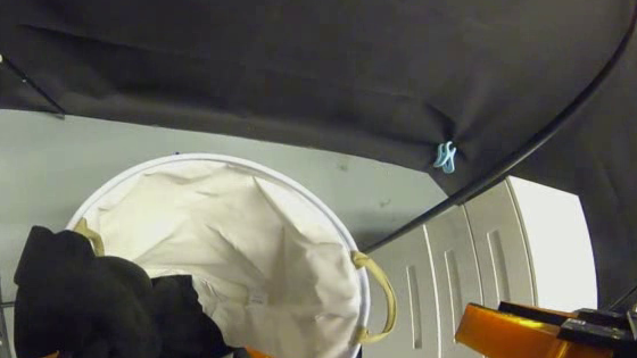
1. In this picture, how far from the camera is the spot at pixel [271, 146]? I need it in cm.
121.6
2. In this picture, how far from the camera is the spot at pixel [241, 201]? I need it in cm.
53.5
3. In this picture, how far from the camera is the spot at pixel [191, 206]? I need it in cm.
51.8
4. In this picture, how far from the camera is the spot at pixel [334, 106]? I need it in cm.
118.5
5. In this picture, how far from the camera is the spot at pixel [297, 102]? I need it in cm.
112.6
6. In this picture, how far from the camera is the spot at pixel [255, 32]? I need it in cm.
86.6
